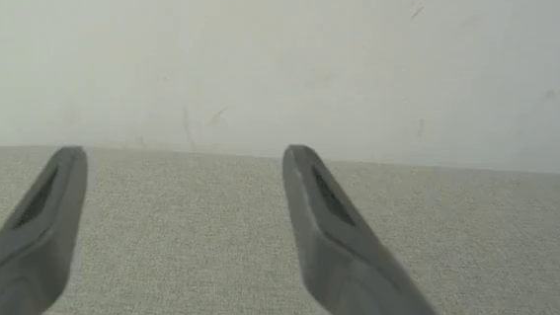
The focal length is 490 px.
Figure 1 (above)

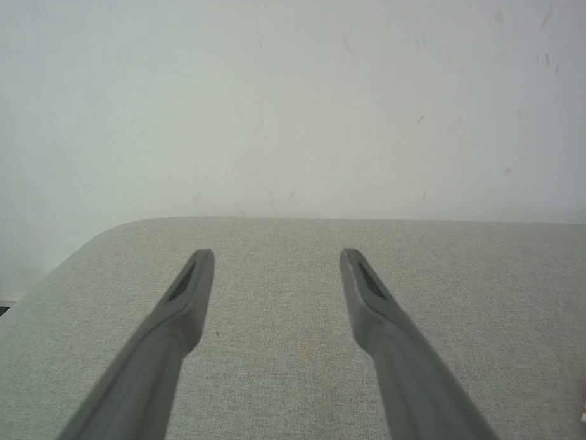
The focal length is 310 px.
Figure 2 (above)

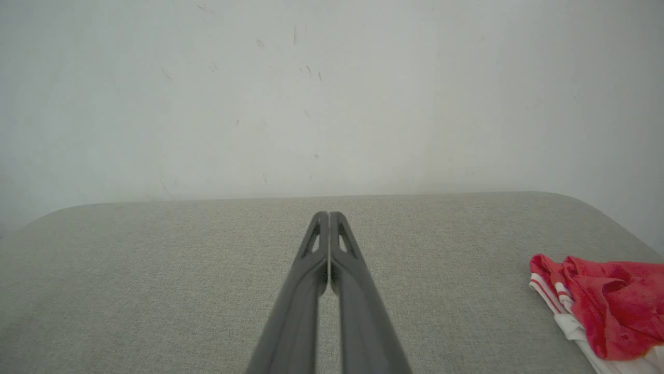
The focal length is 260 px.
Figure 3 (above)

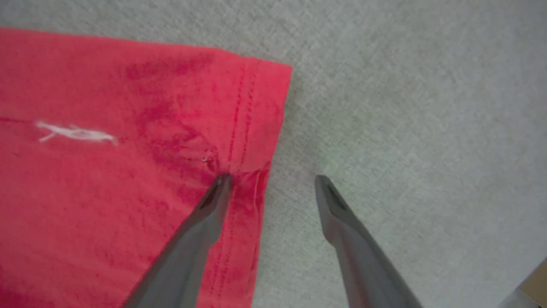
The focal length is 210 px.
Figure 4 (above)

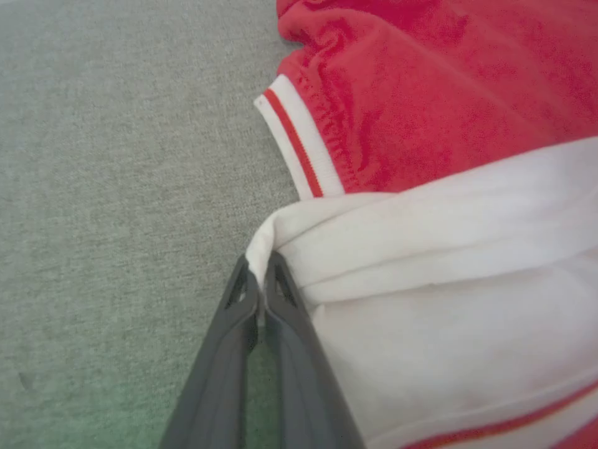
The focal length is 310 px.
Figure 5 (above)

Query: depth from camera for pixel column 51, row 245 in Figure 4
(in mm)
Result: 94
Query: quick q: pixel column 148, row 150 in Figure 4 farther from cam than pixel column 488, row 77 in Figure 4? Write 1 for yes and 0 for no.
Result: 0
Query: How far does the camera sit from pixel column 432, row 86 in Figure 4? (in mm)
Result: 103
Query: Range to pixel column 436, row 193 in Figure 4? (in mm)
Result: 125
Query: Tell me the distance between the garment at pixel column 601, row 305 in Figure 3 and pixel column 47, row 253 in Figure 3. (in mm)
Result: 644
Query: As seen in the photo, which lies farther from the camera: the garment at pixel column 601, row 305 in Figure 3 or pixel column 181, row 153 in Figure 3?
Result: pixel column 181, row 153 in Figure 3
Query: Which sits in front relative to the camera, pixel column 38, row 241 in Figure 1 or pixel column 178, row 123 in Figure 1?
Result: pixel column 38, row 241 in Figure 1
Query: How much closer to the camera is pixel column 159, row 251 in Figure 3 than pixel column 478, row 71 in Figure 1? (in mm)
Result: 213
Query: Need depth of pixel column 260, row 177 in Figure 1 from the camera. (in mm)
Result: 430
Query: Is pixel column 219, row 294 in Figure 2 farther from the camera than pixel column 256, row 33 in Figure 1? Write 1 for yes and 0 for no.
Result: 0
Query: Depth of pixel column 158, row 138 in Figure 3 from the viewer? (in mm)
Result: 557
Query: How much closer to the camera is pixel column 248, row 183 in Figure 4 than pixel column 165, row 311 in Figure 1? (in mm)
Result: 186
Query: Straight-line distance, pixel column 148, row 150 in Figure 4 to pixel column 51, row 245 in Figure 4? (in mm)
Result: 70
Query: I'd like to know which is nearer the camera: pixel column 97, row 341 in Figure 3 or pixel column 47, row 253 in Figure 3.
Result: pixel column 97, row 341 in Figure 3
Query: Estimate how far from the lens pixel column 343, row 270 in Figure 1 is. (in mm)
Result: 75
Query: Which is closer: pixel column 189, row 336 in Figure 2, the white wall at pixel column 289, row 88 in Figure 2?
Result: pixel column 189, row 336 in Figure 2
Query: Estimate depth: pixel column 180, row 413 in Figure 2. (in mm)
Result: 202
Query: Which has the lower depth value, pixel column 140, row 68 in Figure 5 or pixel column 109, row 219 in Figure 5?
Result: pixel column 109, row 219 in Figure 5
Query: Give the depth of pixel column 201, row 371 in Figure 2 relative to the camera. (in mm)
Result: 226
